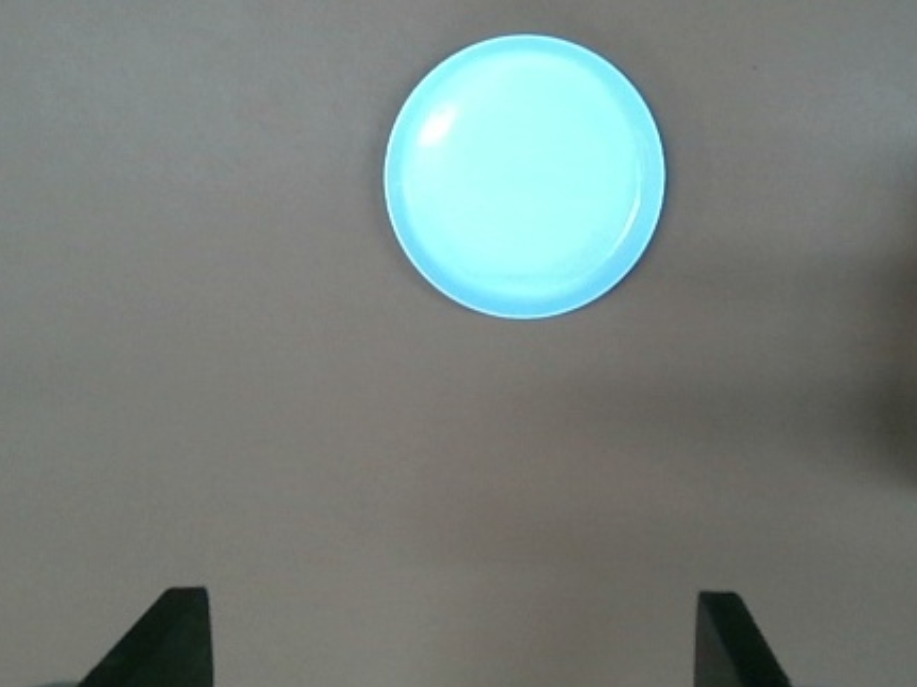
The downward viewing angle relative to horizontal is 78°.
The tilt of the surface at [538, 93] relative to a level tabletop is 4°.
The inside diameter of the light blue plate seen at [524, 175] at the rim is 17cm.
